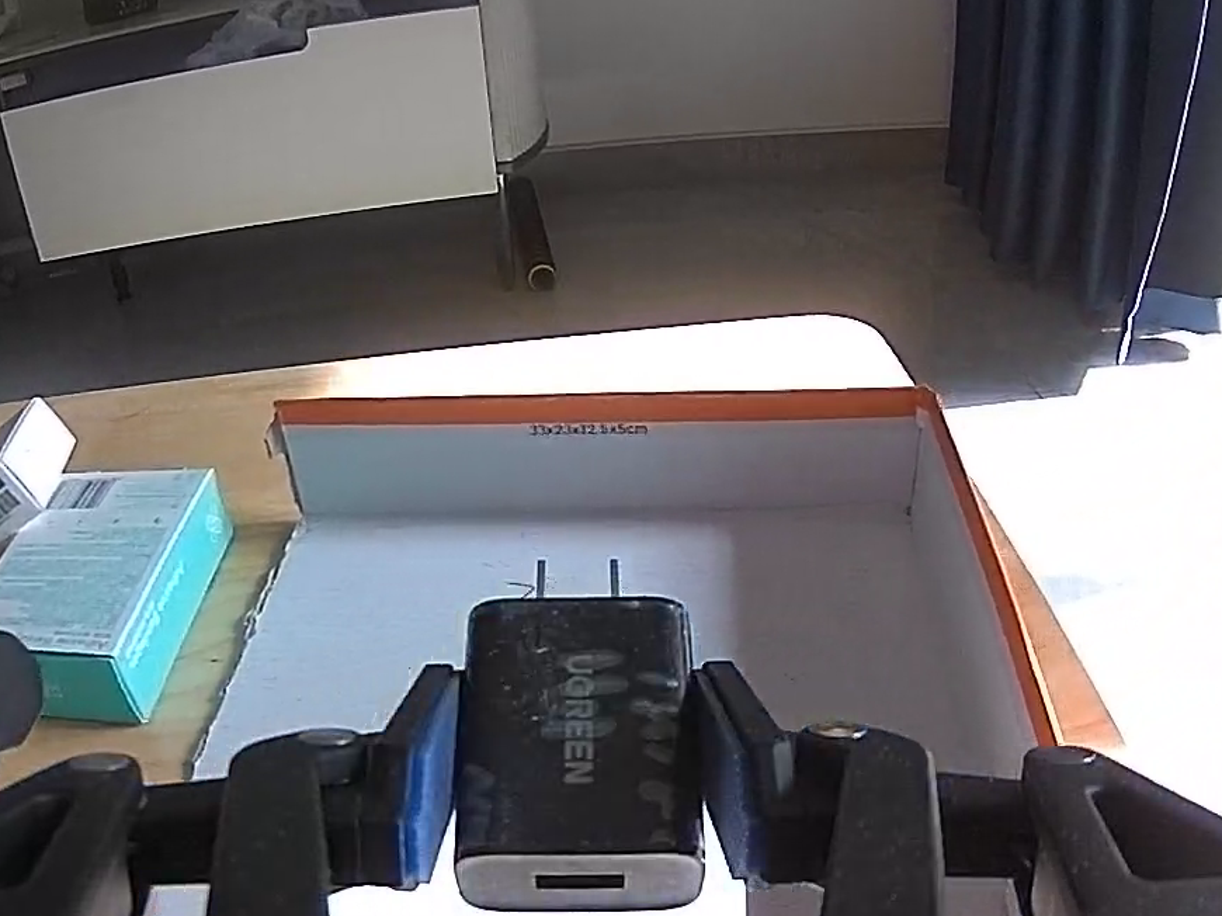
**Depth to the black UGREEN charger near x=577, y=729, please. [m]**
Its depth is about 0.115 m.

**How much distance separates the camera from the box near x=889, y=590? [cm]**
About 31.1 cm.

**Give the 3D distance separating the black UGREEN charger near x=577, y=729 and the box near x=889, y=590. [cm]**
I'd say 21.9 cm.

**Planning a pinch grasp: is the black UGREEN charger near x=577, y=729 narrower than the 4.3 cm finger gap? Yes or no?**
yes

